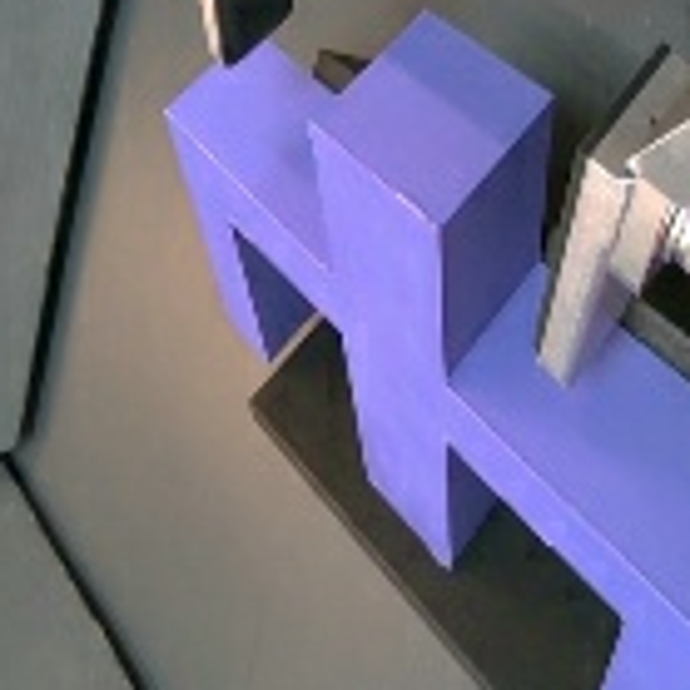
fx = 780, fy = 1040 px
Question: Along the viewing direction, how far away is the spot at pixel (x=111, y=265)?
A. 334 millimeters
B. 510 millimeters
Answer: A. 334 millimeters

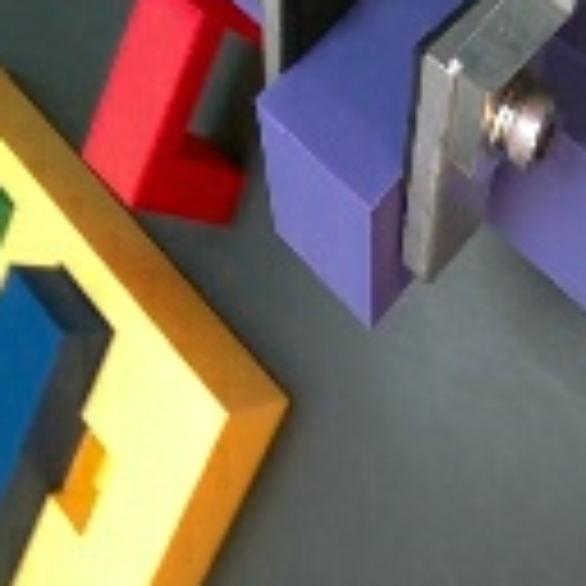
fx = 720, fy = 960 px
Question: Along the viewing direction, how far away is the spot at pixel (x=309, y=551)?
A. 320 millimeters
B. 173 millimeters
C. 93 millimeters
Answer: A. 320 millimeters

